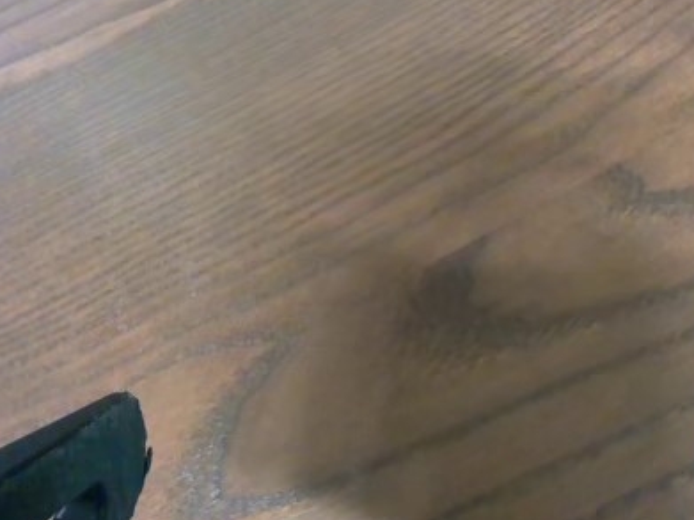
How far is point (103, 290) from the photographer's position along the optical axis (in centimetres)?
22.8

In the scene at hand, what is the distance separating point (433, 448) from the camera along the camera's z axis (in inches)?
6.82

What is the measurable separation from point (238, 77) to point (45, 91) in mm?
96

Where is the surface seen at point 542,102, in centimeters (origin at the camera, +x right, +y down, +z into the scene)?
(7.5, -6.1, 21.2)

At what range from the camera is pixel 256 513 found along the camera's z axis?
18.0 centimetres

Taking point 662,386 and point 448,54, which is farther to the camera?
point 448,54

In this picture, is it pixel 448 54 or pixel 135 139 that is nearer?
pixel 448 54

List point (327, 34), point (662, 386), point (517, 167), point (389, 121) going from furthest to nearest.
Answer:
1. point (327, 34)
2. point (389, 121)
3. point (517, 167)
4. point (662, 386)

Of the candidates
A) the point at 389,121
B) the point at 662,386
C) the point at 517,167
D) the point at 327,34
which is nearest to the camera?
the point at 662,386

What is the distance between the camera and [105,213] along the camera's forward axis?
24.3 centimetres

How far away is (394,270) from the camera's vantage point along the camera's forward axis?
0.20m

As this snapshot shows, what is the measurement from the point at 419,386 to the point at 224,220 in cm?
9.9

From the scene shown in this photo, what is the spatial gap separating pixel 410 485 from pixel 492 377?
4.0 centimetres

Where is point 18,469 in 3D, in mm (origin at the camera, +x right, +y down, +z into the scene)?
(-38, 24, 73)

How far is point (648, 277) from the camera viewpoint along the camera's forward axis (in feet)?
0.57

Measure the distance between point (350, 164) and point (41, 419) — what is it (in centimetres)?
13.9

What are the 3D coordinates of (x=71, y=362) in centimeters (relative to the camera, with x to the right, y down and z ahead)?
(-9.6, 3.6, 21.8)

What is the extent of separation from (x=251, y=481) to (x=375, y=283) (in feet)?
0.24

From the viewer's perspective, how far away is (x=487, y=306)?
0.19m

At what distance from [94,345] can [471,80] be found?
0.566 ft

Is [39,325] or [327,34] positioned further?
[327,34]

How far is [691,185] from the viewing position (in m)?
0.18

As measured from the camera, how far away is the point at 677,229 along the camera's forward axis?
0.18m
